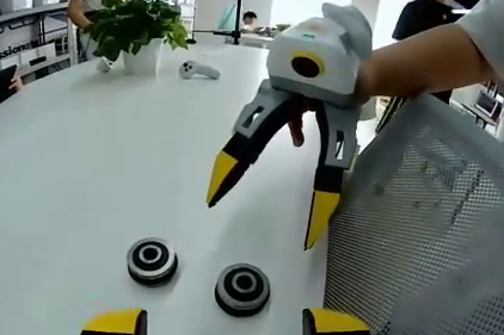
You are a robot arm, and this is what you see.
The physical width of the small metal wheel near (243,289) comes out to 1.7 inches.
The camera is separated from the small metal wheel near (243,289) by 7.4 inches.
